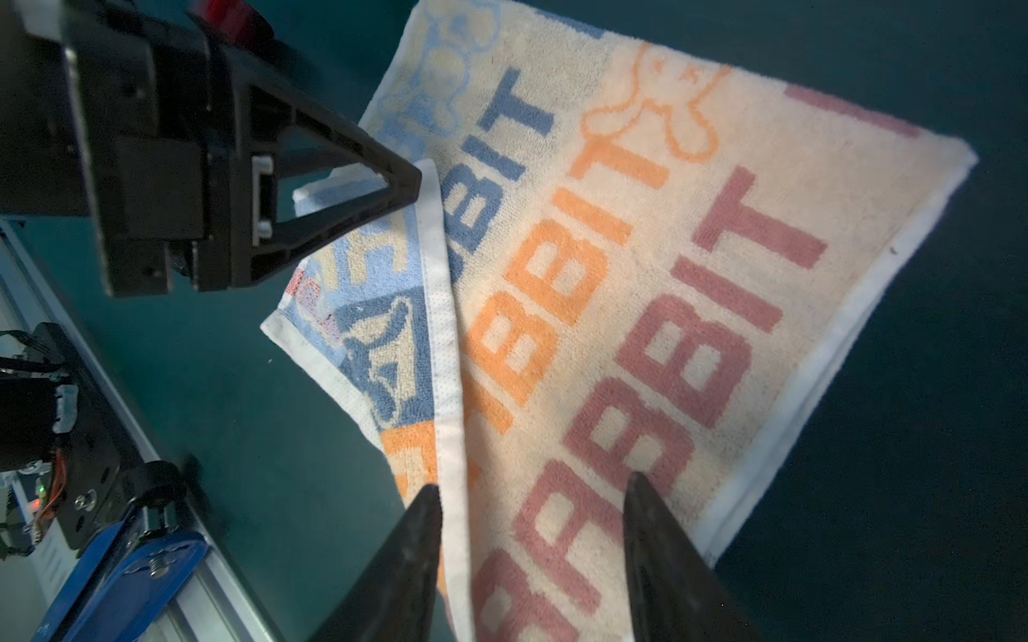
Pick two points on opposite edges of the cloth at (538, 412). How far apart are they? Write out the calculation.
Real size ≈ 24.5 cm
Edge pixels: (448, 603), (706, 60)
Size in pixels = sqrt((706 - 448)^2 + (603 - 60)^2) = 601 px
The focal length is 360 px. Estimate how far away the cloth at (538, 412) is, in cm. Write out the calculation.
Depth = focal length * real size / size in pixels = 360 * 24.5 / 601 = 14.7 cm
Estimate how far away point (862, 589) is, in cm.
11.7
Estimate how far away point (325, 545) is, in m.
0.191
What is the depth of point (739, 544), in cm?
13.0
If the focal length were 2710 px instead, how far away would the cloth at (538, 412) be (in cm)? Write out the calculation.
Depth = focal length * real size / size in pixels = 2710 * 24.5 / 601 = 110.5 cm
